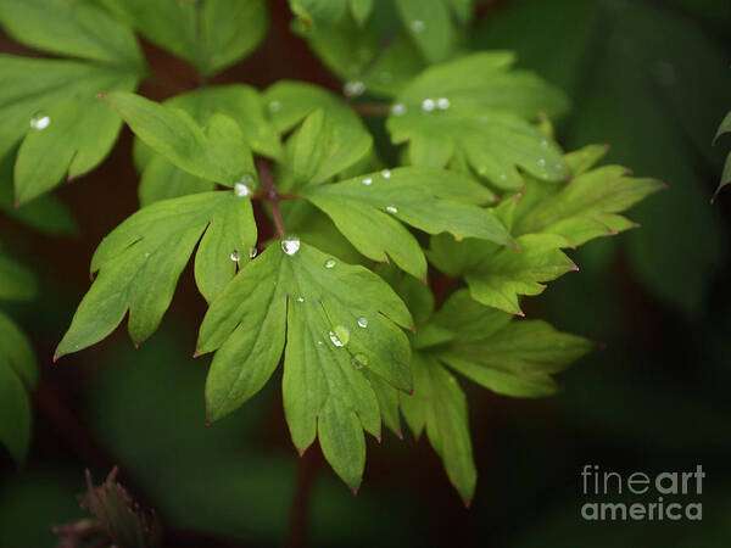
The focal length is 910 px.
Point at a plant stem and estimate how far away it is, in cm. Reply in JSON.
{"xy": [271, 194], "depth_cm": 19.5}
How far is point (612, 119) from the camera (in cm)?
27.8
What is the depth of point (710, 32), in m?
0.292
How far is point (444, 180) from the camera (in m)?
0.192
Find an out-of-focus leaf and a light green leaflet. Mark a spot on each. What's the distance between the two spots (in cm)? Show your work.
Out-of-focus leaf: pixel (161, 262), depth: about 17.8 cm
Light green leaflet: pixel (314, 350), depth: about 17.3 cm
Difference in the image plane: about 3.5 cm
Depth difference = 17.8 - 17.3 = 0.5 cm
Straight-line distance = sqrt(difference in the image plane^2 + depth difference^2) = sqrt(3.5^2 + 0.5^2) = 3.5 cm
